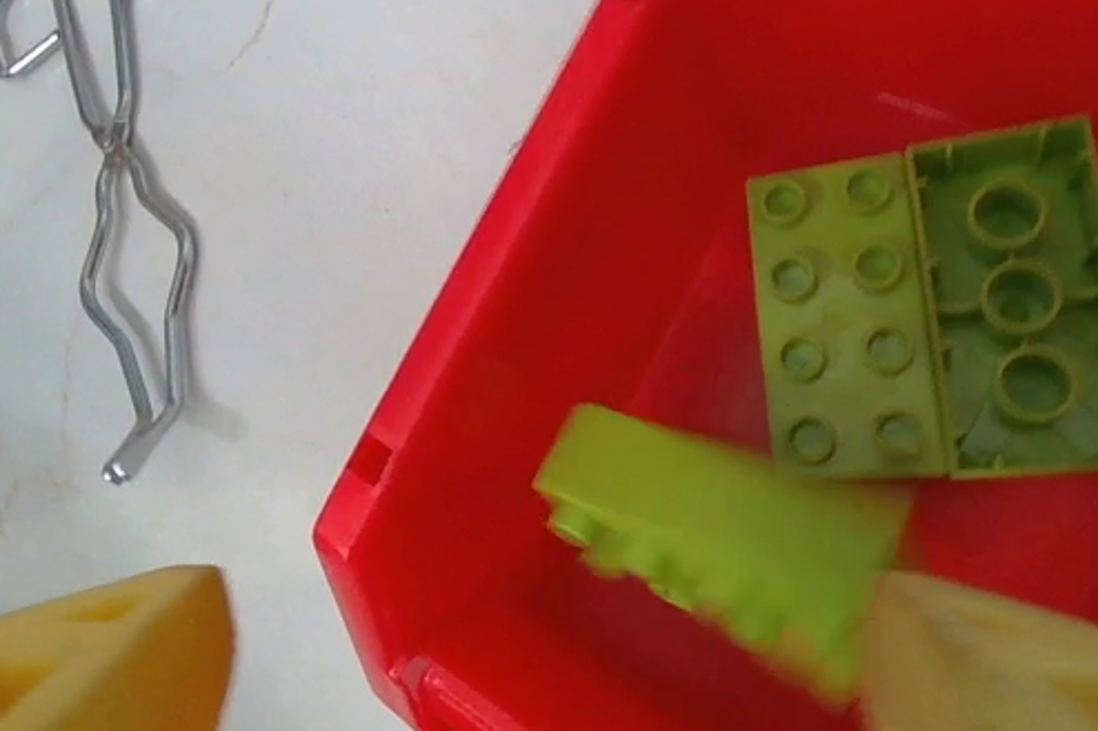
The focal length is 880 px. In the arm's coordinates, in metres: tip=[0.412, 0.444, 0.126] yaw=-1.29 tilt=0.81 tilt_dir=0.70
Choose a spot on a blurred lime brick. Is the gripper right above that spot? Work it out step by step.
Blurred lime brick: at (730, 545)
Spot straight below the gripper: (698, 580)
Offset right in the image ≈ 0.006 m
Offset up in the image ≈ 0.007 m
Image right, in the arm's axes = (cos(yaw), sin(yaw)) = (cos(-1.29), sin(-1.29)) = (0.277, -0.961)
Image up, in the arm's axes = (-sin(yaw), cos(yaw)) = (0.961, 0.277)
Move = offset right * image right + offset up * image up = 0.006 * (0.277, -0.961) + 0.007 * (0.961, 0.277) = (0.008, -0.004) m
Target = tip + move = (0.412, 0.444) + (0.008, -0.004) = (0.420, 0.440) m
Length of the move = sqrt(0.008^2 + (-0.004)^2) = 0.009 m
Lined up (within 0.02 m)? 0.009 < 0.02, so yes
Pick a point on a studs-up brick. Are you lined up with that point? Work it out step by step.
Studs-up brick: at (845, 312)
Spot straight below the gripper: (698, 580)
Offset right in the image ≈ 0.027 m
Offset up in the image ≈ 0.050 m
Image right, in the arm's axes = (cos(yaw), sin(yaw)) = (cos(-1.29), sin(-1.29)) = (0.277, -0.961)
Image up, in the arm's axes = (-sin(yaw), cos(yaw)) = (0.961, 0.277)
Move = offset right * image right + offset up * image up = 0.027 * (0.277, -0.961) + 0.050 * (0.961, 0.277) = (0.056, -0.012) m
Target = tip + move = (0.412, 0.444) + (0.056, -0.012) = (0.468, 0.432) m
Length of the move = sqrt(0.056^2 + (-0.012)^2) = 0.057 m
Lined up (within 0.02 m)? 0.057 >= 0.02, so no
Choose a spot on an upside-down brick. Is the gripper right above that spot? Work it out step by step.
Upside-down brick: at (1032, 301)
Spot straight below the gripper: (698, 580)
Offset right in the image ≈ 0.060 m
Offset up in the image ≈ 0.050 m
Image right, in the arm's axes = (cos(yaw), sin(yaw)) = (cos(-1.29), sin(-1.29)) = (0.277, -0.961)
Image up, in the arm's axes = (-sin(yaw), cos(yaw)) = (0.961, 0.277)
Move = offset right * image right + offset up * image up = 0.060 * (0.277, -0.961) + 0.050 * (0.961, 0.277) = (0.065, -0.044) m
Target = tip + move = (0.412, 0.444) + (0.065, -0.044) = (0.477, 0.400) m
Length of the move = sqrt(0.065^2 + (-0.044)^2) = 0.078 m
Lined up (within 0.02 m)? 0.078 >= 0.02, so no
